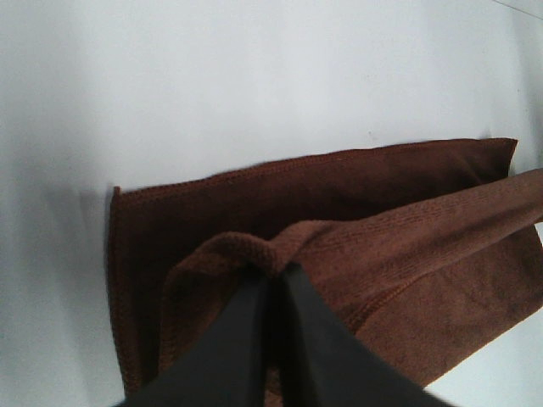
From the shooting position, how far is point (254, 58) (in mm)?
207

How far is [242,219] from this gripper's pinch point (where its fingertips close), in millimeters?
70

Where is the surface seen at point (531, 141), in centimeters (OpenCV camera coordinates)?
(23.2, -3.9, 37.5)

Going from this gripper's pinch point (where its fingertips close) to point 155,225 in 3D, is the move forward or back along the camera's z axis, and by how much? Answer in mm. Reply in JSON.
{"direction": "forward", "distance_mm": 44}

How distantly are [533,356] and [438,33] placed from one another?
0.875 feet

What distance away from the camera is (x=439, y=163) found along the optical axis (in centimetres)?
27.9

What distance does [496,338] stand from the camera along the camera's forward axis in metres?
0.31

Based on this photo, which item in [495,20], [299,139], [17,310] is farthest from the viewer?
[495,20]

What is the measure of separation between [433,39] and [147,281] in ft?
0.84

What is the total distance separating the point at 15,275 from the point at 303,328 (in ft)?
0.35

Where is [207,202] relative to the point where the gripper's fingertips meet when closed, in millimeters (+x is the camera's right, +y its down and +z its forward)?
(-27, -24, 58)

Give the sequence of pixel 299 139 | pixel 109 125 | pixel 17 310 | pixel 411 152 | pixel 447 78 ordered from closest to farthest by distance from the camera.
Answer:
pixel 17 310 → pixel 109 125 → pixel 299 139 → pixel 411 152 → pixel 447 78

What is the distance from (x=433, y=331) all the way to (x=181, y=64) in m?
0.21

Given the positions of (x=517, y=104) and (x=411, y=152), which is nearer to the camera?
(x=411, y=152)

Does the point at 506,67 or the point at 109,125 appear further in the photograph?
the point at 506,67

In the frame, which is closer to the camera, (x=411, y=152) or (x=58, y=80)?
(x=58, y=80)

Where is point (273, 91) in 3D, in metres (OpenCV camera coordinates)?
(0.002, -0.047, 0.211)

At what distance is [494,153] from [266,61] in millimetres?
207

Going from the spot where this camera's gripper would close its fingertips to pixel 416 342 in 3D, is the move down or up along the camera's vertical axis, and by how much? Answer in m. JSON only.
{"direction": "down", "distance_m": 0.058}

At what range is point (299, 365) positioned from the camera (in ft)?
0.24

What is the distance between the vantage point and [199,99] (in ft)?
0.61

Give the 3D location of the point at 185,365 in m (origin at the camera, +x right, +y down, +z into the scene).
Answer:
(-0.014, 0.030, 0.070)

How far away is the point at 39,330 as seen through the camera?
0.14 m

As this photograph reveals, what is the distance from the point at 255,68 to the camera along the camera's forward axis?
0.21 meters

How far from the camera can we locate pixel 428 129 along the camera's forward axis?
0.28 m

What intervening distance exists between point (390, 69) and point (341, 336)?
223 mm

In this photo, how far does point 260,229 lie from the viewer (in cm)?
19.2
